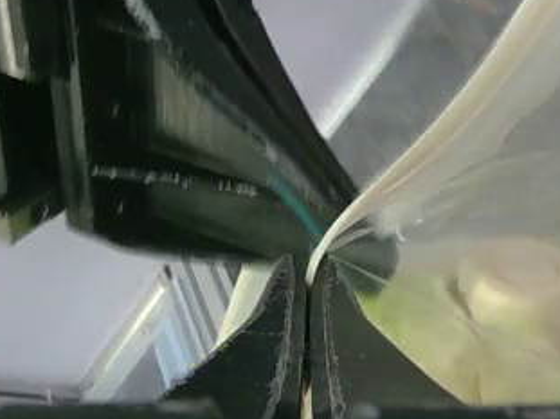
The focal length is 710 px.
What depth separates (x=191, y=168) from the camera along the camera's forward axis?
0.626 ft

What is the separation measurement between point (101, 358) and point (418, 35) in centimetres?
51.7

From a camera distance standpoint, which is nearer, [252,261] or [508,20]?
[252,261]

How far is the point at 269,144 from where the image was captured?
17.3 centimetres

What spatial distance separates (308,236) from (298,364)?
0.10m

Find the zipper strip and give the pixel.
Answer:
(523, 51)

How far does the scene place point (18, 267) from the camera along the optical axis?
28.20 inches

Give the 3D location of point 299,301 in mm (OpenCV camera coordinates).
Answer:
(3, 15, 117)

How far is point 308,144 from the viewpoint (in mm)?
183

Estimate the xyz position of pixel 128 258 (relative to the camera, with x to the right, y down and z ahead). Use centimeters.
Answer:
(-16.0, 5.1, 76.4)

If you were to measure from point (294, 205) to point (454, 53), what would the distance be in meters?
0.41

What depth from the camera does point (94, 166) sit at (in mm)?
185

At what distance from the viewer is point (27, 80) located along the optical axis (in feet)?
0.59

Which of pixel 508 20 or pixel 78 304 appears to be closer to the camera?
pixel 508 20

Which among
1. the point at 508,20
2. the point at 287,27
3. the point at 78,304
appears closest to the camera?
the point at 508,20

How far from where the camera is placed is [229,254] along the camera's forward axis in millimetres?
200

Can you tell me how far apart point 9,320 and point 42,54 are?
0.65 metres

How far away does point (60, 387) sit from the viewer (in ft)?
2.77
